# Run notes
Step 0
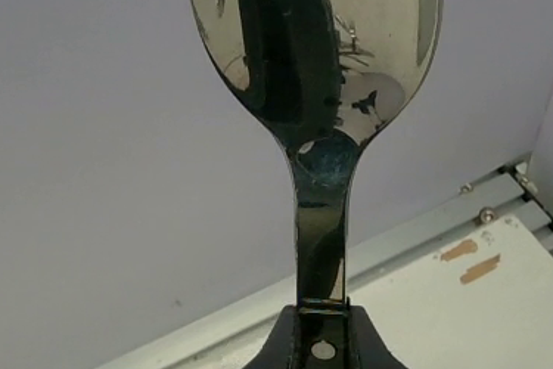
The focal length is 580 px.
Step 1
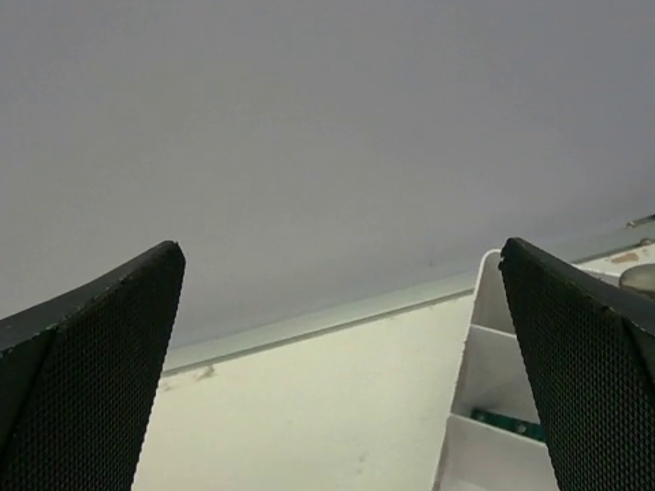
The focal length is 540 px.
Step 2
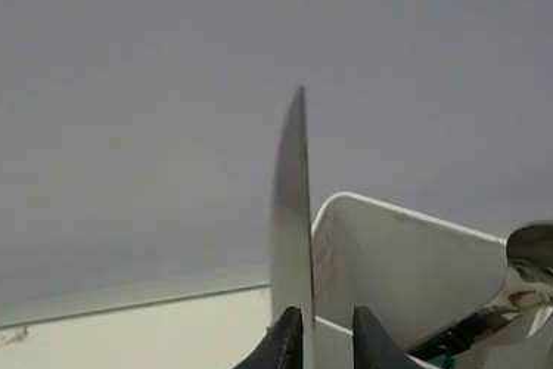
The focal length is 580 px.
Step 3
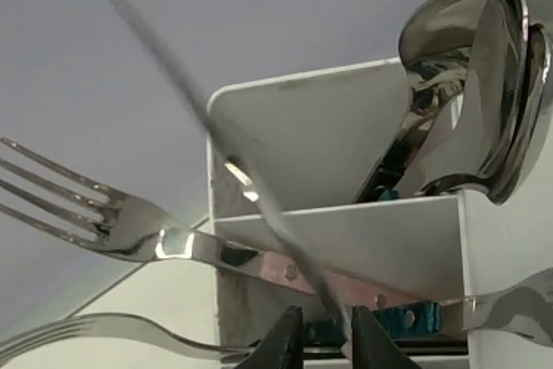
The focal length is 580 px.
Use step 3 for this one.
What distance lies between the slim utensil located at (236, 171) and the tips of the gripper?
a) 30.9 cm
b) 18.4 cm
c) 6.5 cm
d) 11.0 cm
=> d) 11.0 cm
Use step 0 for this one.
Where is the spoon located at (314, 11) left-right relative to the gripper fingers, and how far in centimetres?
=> 0.2 cm left.
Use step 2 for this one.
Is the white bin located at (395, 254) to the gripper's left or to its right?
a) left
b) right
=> b) right
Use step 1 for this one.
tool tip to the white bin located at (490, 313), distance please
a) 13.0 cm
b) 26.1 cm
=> b) 26.1 cm
